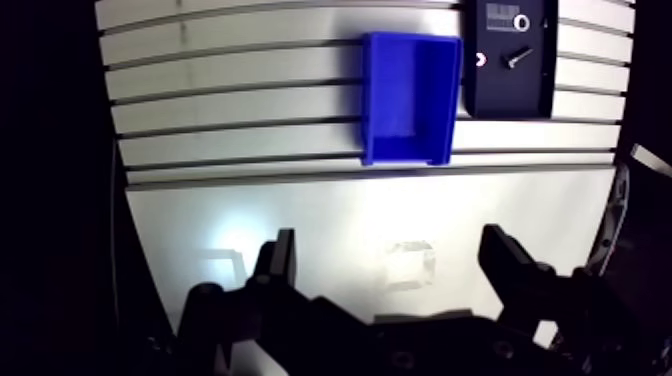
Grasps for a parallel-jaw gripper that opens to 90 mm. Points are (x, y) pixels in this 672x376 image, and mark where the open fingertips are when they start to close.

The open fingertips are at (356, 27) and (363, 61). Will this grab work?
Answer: No

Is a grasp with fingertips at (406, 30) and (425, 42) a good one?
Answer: No

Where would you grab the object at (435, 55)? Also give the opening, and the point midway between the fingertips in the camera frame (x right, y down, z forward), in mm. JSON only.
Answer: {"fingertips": [[421, 98], [466, 94]], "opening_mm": 59, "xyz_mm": [147, -115, 435]}

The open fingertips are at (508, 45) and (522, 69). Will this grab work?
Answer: Yes

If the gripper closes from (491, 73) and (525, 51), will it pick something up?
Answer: No

